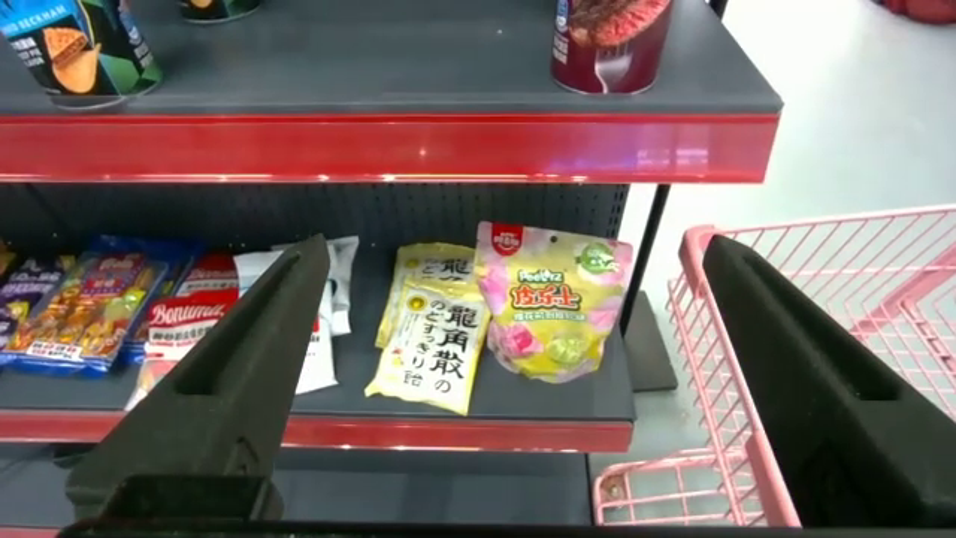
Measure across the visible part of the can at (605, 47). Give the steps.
Real size ≈ 6.2 cm
Edges: (553, 47), (662, 47)
Size in the image = 662 - 553 = 109 px
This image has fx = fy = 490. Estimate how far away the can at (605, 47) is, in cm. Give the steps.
Depth = focal length * real size / size in the image = 490 * 6.2 / 109 = 27.9 cm
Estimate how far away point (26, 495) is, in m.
0.940
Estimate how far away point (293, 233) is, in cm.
78.7
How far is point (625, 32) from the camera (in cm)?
26.6
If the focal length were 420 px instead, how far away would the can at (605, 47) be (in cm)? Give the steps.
Depth = focal length * real size / size in the image = 420 * 6.2 / 109 = 23.9 cm
